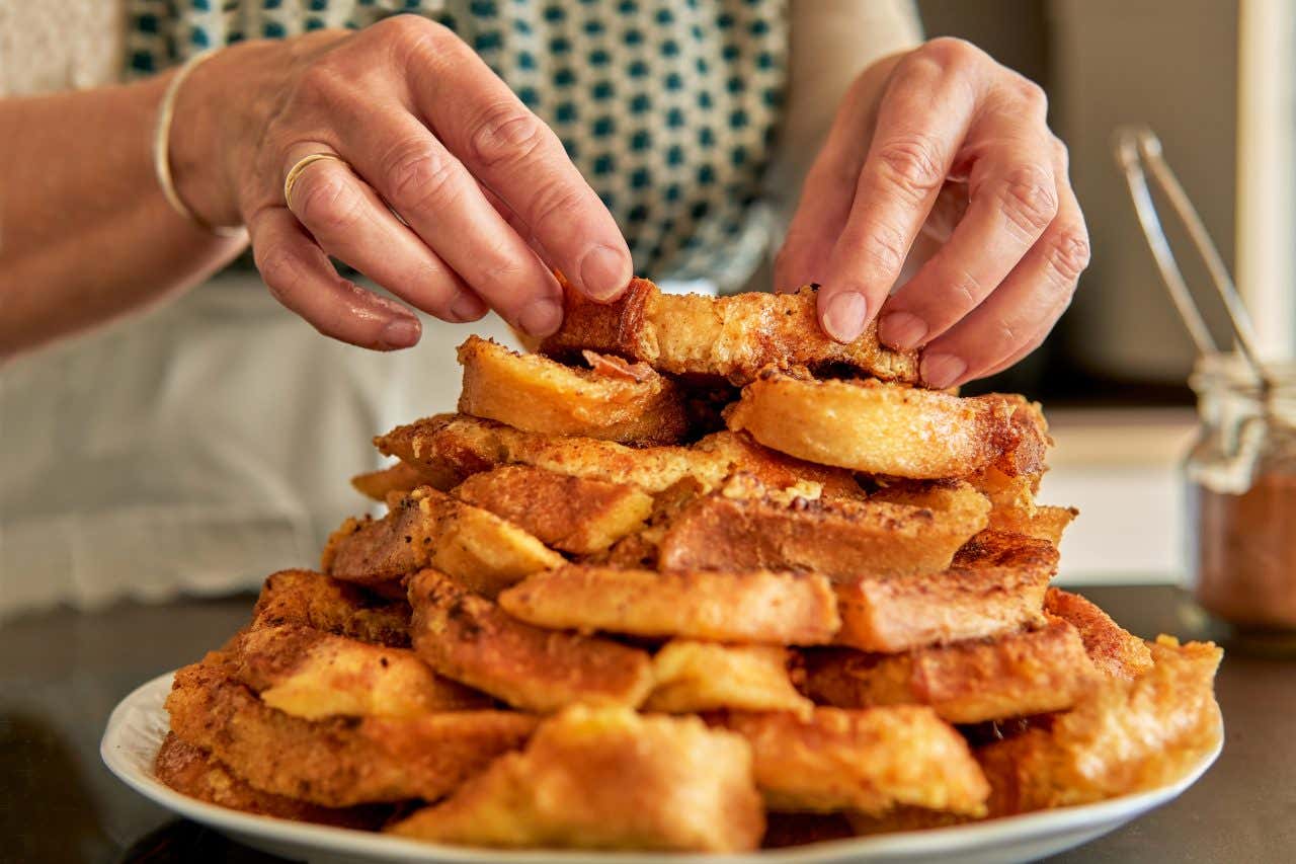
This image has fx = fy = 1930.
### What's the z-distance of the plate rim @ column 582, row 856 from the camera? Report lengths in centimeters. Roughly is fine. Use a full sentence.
The z-distance from the camera to the plate rim @ column 582, row 856 is 51 cm.

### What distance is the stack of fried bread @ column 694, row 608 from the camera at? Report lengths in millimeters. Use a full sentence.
In this image, the depth of the stack of fried bread @ column 694, row 608 is roughly 563 mm.

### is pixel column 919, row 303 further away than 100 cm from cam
no

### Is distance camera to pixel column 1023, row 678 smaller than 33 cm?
no

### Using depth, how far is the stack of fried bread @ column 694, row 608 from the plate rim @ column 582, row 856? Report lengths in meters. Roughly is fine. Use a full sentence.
The straight-line distance between the stack of fried bread @ column 694, row 608 and the plate rim @ column 582, row 856 is 0.08 m.

